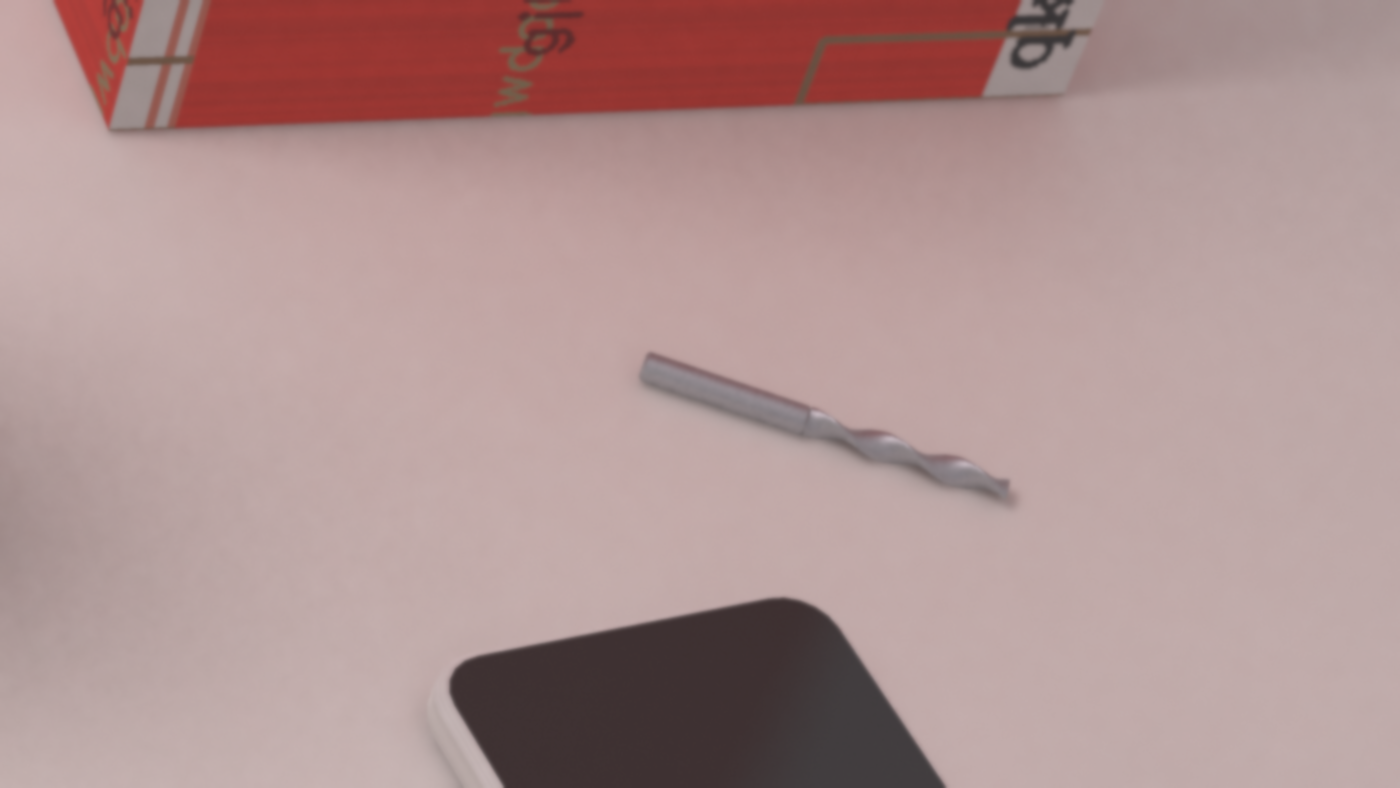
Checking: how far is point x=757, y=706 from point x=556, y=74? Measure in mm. 152 mm.
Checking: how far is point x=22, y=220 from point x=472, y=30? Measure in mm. 91 mm.
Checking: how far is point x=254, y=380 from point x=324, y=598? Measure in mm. 50 mm.
